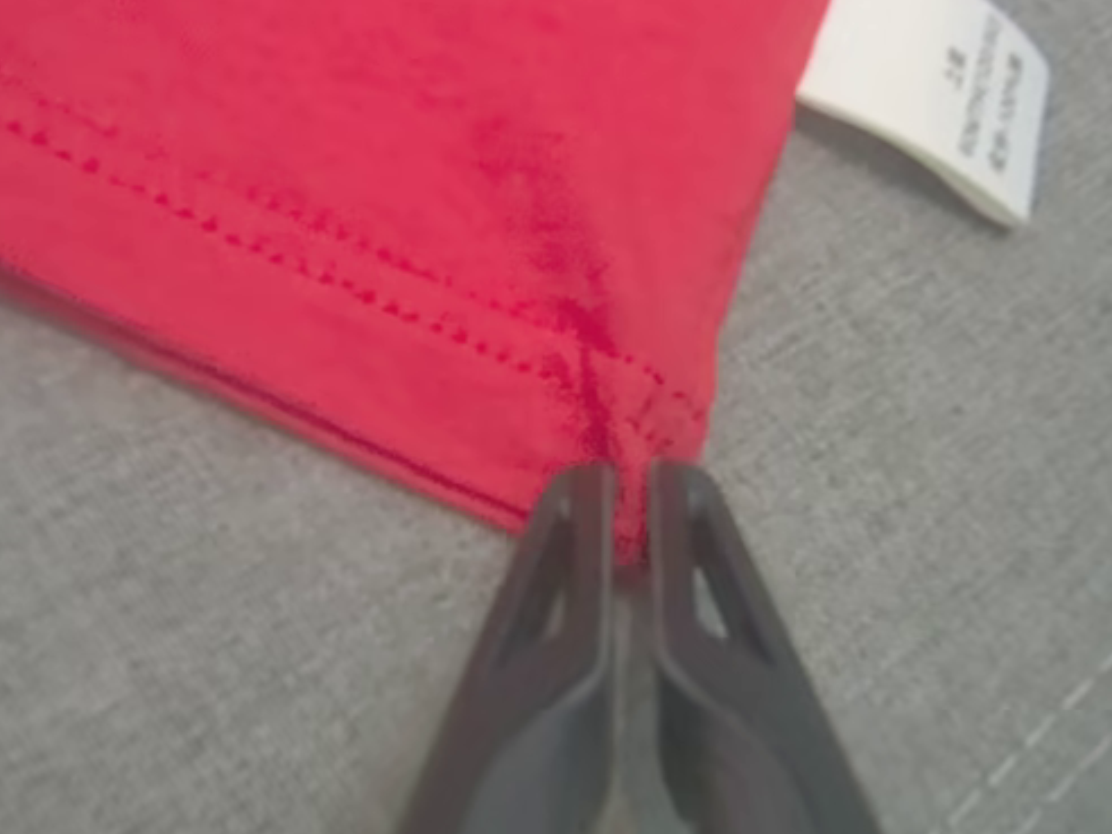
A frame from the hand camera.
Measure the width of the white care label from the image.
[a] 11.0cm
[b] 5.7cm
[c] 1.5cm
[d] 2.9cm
d
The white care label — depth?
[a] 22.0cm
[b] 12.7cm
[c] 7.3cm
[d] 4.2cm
b
